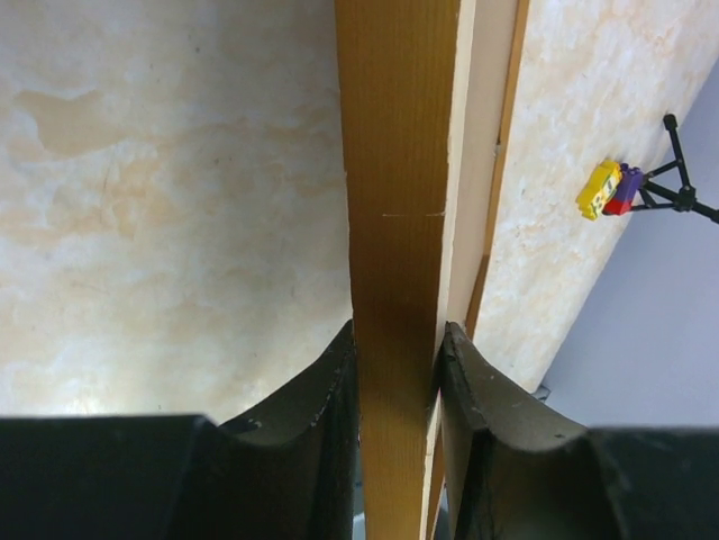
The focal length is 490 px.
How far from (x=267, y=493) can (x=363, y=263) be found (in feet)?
0.21

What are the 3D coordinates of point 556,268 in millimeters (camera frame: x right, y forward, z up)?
(274, 650, 2)

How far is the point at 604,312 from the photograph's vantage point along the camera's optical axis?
831 millimetres

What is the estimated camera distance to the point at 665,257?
0.77m

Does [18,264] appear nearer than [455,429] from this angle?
No

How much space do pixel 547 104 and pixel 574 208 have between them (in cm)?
19.4

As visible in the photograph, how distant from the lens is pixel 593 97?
1.644 feet

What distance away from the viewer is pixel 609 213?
641mm

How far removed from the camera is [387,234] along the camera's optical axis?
10.2cm

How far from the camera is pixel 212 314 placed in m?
0.32

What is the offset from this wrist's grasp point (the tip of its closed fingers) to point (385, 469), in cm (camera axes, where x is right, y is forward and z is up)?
(-0.5, 0.1, -4.2)

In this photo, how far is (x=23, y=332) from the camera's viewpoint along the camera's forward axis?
0.25m

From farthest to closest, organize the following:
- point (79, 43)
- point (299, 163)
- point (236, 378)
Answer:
point (236, 378) > point (299, 163) > point (79, 43)

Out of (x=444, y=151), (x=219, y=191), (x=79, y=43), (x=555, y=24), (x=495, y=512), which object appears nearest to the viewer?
(x=495, y=512)

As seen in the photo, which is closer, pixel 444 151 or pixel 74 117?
pixel 444 151

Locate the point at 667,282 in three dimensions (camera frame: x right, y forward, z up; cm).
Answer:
(51.5, 76.3, -2.1)

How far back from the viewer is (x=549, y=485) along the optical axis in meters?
0.05

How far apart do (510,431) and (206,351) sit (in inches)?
11.47

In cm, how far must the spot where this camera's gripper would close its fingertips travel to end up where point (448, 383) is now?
3.9

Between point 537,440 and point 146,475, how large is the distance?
50 mm

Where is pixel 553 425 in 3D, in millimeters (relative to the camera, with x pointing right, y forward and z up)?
(30, 72, -24)

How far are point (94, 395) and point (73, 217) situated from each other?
0.11 meters

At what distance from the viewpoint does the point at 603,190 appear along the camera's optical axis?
0.59 metres

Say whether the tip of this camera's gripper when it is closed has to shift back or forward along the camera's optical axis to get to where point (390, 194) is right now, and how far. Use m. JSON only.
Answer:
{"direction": "back", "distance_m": 0.052}

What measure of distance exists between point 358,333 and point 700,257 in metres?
0.83

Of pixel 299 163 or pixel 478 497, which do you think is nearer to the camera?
pixel 478 497

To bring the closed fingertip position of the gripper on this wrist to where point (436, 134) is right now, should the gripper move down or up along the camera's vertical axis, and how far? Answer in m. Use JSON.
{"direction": "up", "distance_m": 0.044}
